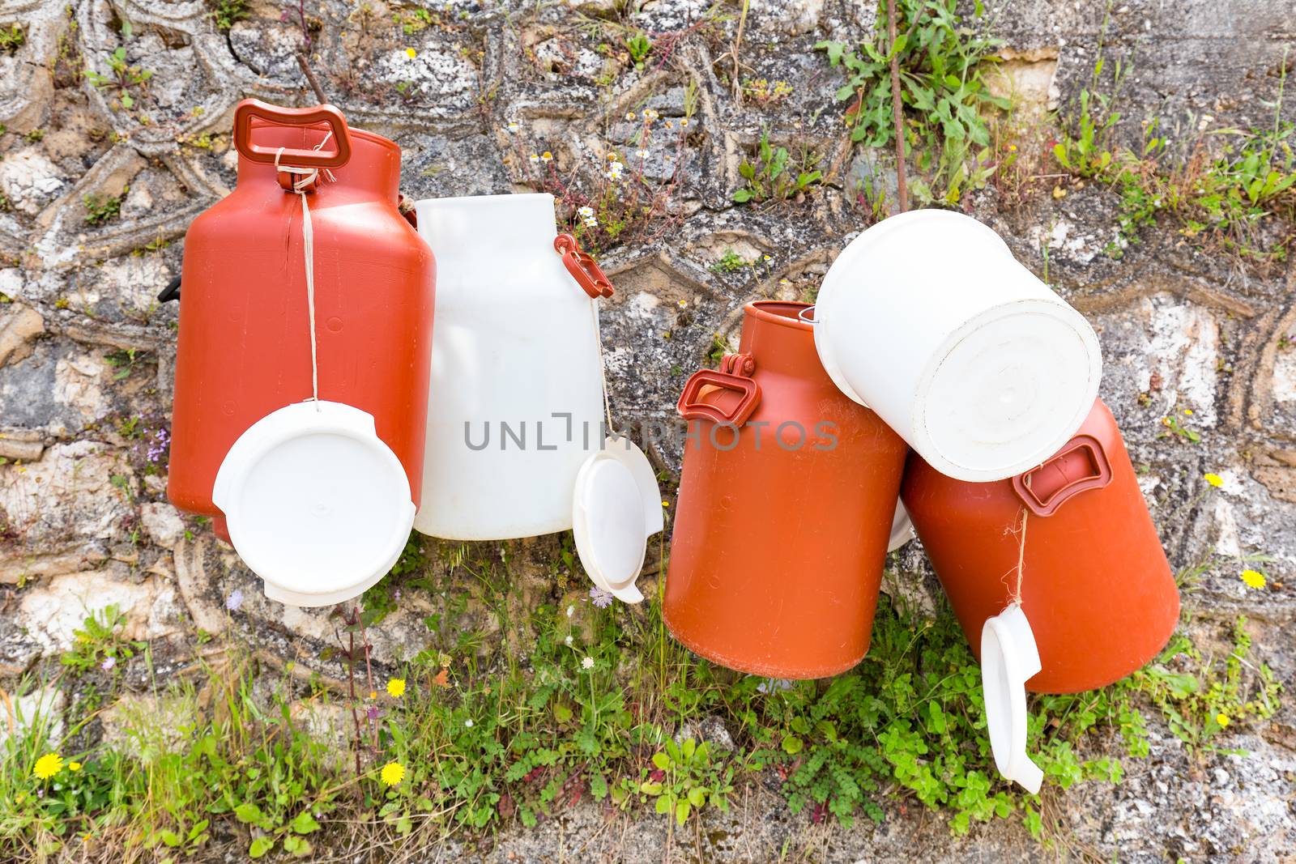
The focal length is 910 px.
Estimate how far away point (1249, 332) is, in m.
1.283
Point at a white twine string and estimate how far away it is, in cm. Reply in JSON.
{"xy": [309, 254], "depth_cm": 90.8}
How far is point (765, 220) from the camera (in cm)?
133.1
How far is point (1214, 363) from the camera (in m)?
1.294
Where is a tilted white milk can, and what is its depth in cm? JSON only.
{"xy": [526, 393], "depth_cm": 106.3}
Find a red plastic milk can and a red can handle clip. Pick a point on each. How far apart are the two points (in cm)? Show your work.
Red plastic milk can: at (272, 294), depth ~ 91.7 cm
Red can handle clip: at (292, 119), depth ~ 92.0 cm
Offset in the image plane ~ 17.8 cm
Depth offset = 92.0 - 91.7 = 0.3 cm
Straight-line distance = sqrt(offset in the image plane**2 + depth offset**2) = sqrt(17.8**2 + 0.3**2) = 17.8 cm
